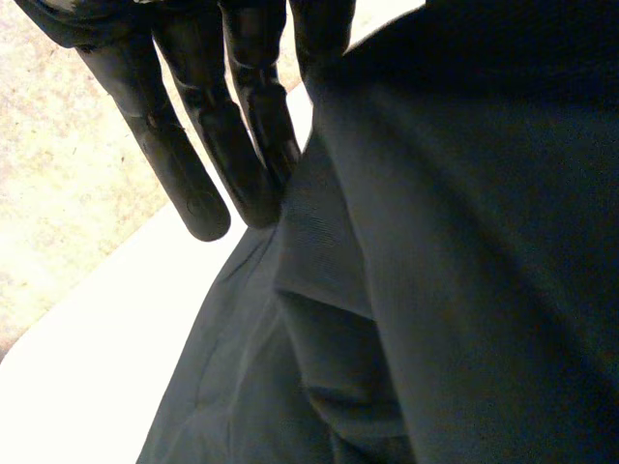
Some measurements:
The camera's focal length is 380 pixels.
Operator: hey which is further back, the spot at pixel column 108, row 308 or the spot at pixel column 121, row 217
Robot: the spot at pixel column 121, row 217
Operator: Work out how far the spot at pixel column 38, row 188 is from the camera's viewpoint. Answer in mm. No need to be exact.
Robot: 553mm
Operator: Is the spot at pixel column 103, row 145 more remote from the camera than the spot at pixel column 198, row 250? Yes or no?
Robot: yes
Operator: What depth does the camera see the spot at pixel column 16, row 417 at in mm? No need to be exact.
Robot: 442mm
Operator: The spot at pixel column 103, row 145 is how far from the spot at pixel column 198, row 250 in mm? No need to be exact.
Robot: 264mm
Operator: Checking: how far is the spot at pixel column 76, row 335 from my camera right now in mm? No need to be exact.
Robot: 497mm
